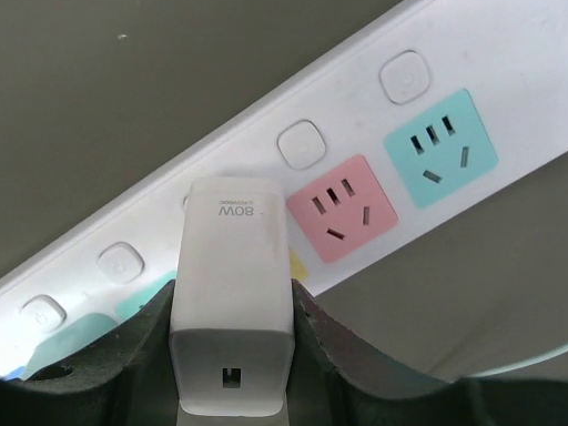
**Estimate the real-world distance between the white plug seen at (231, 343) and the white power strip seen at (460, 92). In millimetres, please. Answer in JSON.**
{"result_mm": 119}

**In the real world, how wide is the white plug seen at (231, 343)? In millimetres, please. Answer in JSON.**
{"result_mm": 31}

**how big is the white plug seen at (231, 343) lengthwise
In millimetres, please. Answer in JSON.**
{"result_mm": 74}

